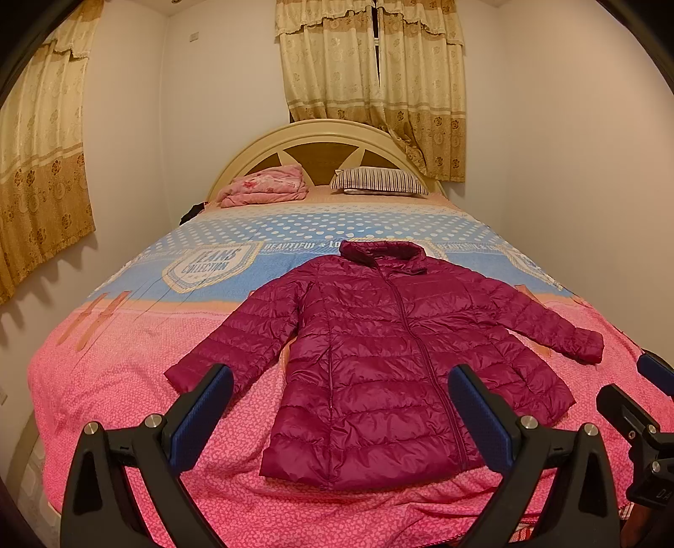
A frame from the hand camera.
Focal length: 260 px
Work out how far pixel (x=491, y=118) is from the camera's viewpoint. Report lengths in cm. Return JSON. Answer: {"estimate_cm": 151.4}
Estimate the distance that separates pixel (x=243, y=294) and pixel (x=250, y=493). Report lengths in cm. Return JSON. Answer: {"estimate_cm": 44.1}
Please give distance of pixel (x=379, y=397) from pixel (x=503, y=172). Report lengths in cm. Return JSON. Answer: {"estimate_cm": 227.9}
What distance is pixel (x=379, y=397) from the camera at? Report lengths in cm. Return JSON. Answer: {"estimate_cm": 31.5}
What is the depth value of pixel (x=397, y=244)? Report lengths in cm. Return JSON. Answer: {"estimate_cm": 69.3}
